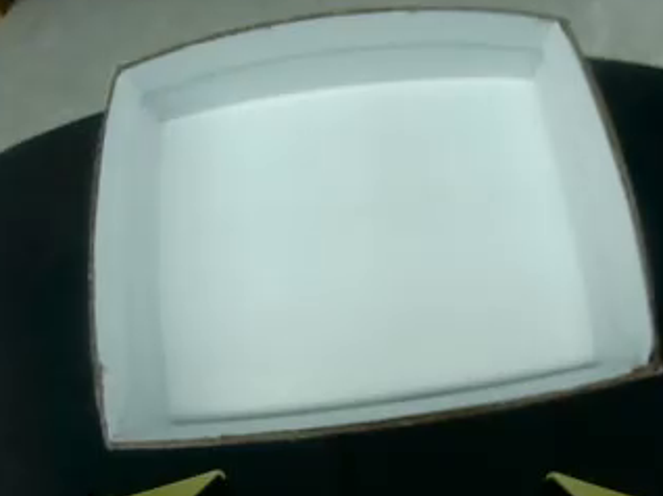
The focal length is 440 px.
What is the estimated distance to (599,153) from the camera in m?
0.283

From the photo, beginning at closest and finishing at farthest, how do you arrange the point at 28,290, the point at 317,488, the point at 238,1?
the point at 317,488
the point at 28,290
the point at 238,1

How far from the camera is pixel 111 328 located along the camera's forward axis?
279 mm

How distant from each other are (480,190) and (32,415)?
495mm

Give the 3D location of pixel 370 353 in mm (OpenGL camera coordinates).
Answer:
(30, -84, -343)

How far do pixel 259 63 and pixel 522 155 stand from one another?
0.807ft

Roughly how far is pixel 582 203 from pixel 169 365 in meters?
0.379

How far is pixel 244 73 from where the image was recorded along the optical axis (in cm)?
36.5

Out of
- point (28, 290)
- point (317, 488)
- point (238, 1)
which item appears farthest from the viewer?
point (238, 1)

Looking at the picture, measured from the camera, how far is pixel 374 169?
1.247 ft

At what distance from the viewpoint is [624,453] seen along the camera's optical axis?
0.972 ft

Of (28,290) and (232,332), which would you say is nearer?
(232,332)

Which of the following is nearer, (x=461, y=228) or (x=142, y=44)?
(x=461, y=228)

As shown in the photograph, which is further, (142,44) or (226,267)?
(142,44)

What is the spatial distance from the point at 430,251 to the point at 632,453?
26.4 centimetres

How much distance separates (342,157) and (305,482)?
0.278 m

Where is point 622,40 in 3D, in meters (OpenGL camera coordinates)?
(0.404, 0.325, -0.491)

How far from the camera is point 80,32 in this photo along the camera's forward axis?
53.4cm

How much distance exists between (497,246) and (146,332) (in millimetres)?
300

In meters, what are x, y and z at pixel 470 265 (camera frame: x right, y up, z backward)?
(0.114, -0.013, -0.352)

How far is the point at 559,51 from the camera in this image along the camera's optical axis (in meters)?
0.310

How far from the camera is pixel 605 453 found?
299 mm

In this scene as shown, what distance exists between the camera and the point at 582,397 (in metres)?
0.315
